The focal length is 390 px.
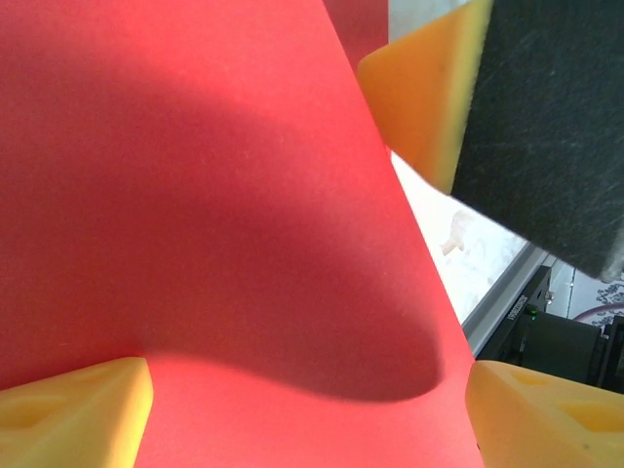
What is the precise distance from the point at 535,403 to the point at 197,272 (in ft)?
0.238

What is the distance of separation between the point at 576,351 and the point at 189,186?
1.115 feet

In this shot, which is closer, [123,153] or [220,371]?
[123,153]

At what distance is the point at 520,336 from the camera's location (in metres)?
0.336

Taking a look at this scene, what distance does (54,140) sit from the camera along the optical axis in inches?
2.86

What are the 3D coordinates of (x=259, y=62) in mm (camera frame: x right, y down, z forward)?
(-10, -36, 79)

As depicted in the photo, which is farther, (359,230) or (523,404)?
(359,230)

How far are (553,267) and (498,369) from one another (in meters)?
0.467

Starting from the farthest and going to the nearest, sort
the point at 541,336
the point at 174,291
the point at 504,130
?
the point at 541,336, the point at 174,291, the point at 504,130

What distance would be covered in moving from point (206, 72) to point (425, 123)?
44 millimetres

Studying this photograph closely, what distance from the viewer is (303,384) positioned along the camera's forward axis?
104 mm

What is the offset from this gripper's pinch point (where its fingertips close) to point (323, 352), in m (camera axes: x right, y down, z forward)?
(0.004, -0.004, 0.009)

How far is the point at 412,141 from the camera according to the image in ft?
0.240

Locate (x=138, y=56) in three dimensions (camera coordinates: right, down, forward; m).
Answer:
(-0.032, -0.035, 0.073)

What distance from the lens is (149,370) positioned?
91 mm

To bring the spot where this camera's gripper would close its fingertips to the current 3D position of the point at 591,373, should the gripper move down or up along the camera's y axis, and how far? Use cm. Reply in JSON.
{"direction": "down", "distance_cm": 7.0}

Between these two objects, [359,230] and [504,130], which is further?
[359,230]

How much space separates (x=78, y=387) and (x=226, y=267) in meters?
0.037

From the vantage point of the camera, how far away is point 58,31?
0.069 meters

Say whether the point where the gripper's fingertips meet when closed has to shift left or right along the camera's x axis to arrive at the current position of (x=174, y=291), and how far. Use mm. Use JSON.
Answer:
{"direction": "left", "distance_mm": 31}

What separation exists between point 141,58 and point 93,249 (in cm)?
4.0

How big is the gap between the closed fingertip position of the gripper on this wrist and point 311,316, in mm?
15

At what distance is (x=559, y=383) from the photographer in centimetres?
7.6

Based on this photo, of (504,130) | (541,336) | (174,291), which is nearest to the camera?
(504,130)

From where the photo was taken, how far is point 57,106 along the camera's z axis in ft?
0.235

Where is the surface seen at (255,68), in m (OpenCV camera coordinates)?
(-0.010, -0.035, 0.079)

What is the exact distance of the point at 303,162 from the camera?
0.287 feet
